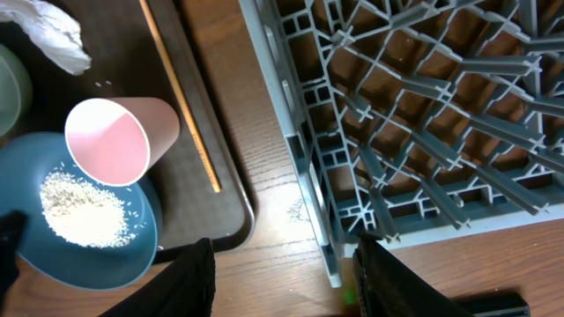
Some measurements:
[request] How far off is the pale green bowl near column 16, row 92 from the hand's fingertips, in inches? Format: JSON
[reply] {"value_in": 13.4}
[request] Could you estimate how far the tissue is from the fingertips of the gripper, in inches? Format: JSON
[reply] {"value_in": 13.6}
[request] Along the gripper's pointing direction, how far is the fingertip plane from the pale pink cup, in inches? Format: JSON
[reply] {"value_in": 8.1}
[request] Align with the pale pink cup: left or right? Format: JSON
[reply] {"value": "left"}
